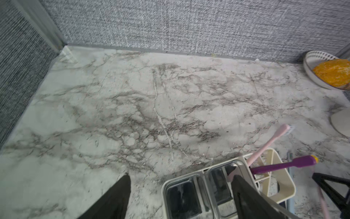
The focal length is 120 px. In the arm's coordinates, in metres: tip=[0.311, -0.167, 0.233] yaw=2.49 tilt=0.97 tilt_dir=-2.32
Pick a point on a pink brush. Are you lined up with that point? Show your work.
Pink brush: at (268, 144)
Going straight down, the gripper lands at: (166, 182)
Gap right in the image ≈ 0.158 m
Gap up in the image ≈ 0.049 m
Image right, in the arm's axes = (cos(yaw), sin(yaw)) = (cos(2.49), sin(2.49)) = (-0.795, 0.606)
Image up, in the arm's axes = (-sin(yaw), cos(yaw)) = (-0.606, -0.795)
Move = gap right · image right + gap up · image up = 0.158 · (-0.795, 0.606) + 0.049 · (-0.606, -0.795) = (-0.155, 0.057) m
Target = tip + move = (0.311, -0.167) + (-0.155, 0.057) = (0.156, -0.110) m
Length of the move = √((-0.155)² + 0.057²) = 0.165 m
Lined up (within 0.02 m)? 0.165 ≥ 0.02, so no
